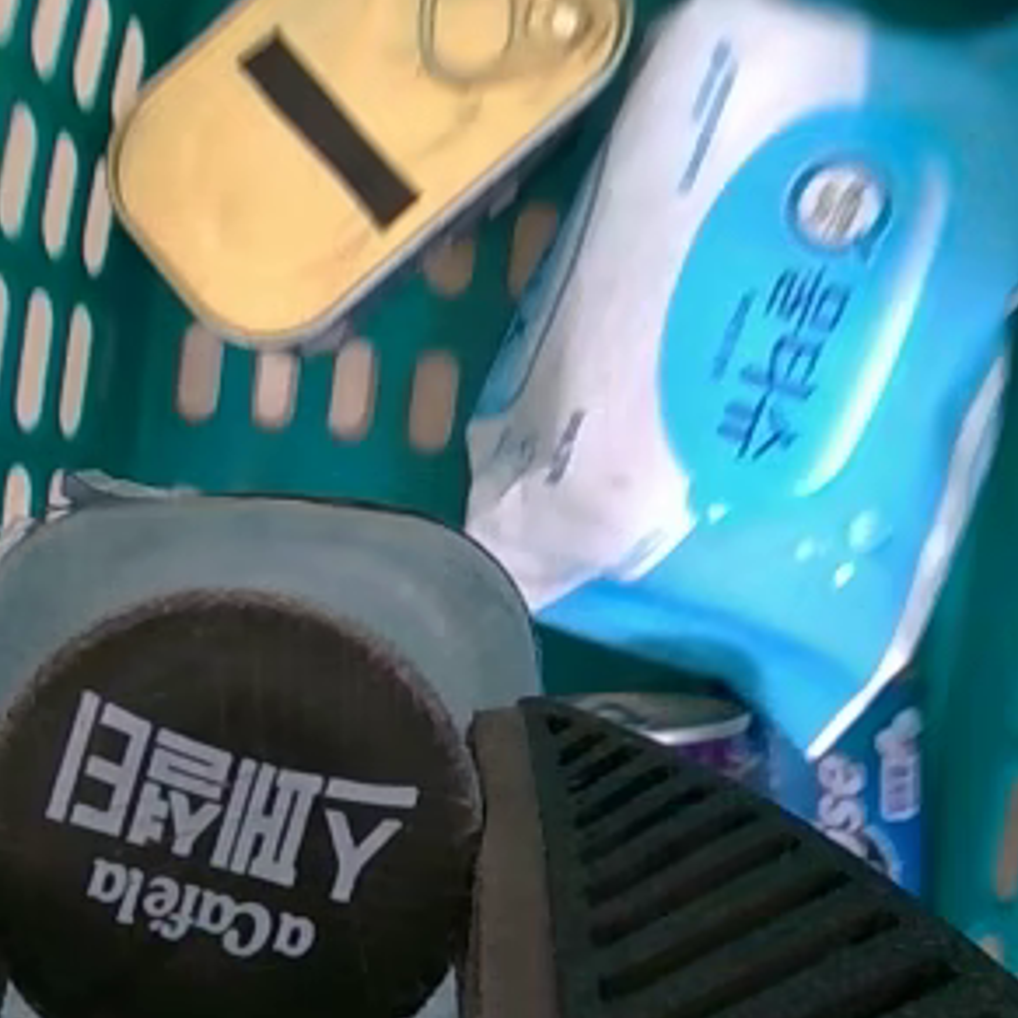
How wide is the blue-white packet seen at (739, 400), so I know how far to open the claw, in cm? The width of the blue-white packet seen at (739, 400) is 8.6 centimeters.
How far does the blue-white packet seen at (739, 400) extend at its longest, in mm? In the real world, the longest dimension of the blue-white packet seen at (739, 400) is about 127 millimeters.
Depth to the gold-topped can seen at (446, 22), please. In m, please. Along the camera's viewing axis, the gold-topped can seen at (446, 22) is 0.254 meters out.
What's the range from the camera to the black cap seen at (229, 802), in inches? The estimated depth of the black cap seen at (229, 802) from the camera is 4.1 inches.
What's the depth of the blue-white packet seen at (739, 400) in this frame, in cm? The distance between the lens and the blue-white packet seen at (739, 400) is 25.6 centimeters.
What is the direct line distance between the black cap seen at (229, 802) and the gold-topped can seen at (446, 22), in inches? The Euclidean distance from the black cap seen at (229, 802) to the gold-topped can seen at (446, 22) measures 7.8 inches.
